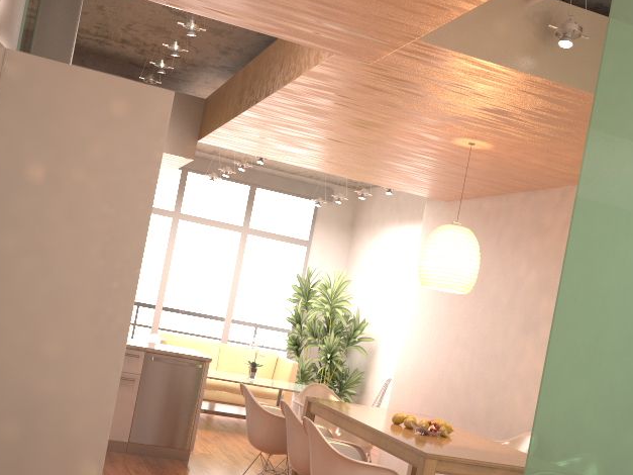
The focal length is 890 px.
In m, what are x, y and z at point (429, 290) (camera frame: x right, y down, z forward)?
(1.14, 0.54, 8.99)

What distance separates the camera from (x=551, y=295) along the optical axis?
6975mm

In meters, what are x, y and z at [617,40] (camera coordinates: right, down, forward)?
(0.79, -0.51, 2.39)

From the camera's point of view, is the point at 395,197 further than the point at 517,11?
Yes

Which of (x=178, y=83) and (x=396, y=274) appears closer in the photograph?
(x=178, y=83)

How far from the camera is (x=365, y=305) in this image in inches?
486

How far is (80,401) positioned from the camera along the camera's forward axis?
3.81 meters

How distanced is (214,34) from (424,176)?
2.19m

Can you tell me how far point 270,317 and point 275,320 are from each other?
90 millimetres

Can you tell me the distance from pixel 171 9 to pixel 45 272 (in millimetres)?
3306

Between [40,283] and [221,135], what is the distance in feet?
13.6

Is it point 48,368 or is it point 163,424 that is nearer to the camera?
point 48,368

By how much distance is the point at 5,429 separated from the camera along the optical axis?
371 cm

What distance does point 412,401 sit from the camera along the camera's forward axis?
8.81m

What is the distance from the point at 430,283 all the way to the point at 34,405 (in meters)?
3.06

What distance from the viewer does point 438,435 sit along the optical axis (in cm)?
555

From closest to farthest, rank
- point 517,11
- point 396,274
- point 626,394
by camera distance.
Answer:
point 626,394
point 517,11
point 396,274

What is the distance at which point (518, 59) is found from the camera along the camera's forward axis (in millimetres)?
4485

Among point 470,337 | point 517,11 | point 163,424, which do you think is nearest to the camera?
point 517,11

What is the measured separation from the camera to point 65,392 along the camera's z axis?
379cm

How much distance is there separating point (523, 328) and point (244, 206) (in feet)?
21.1

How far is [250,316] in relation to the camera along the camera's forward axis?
1294 centimetres

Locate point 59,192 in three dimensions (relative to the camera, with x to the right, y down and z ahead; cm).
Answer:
(-110, -19, 381)
